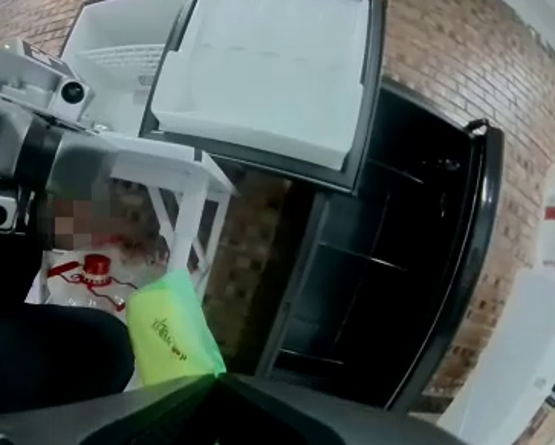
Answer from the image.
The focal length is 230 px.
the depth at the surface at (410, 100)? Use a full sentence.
The distance between the lens and the surface at (410, 100) is 47.3 cm.

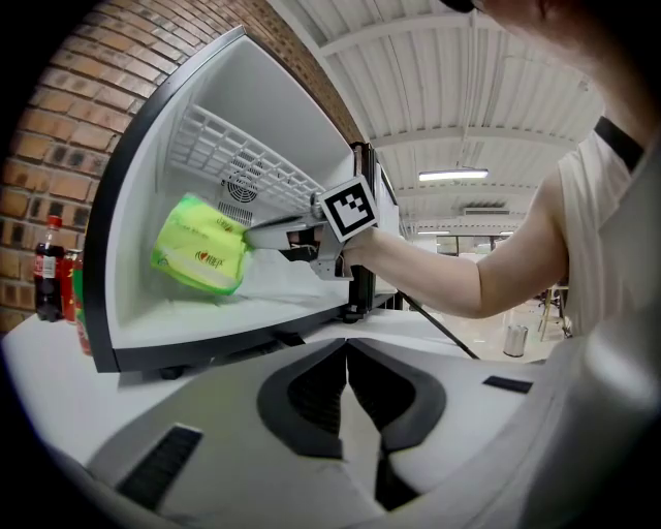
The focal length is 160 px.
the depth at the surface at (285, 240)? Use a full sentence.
The distance between the lens and the surface at (285, 240) is 20.8 cm.

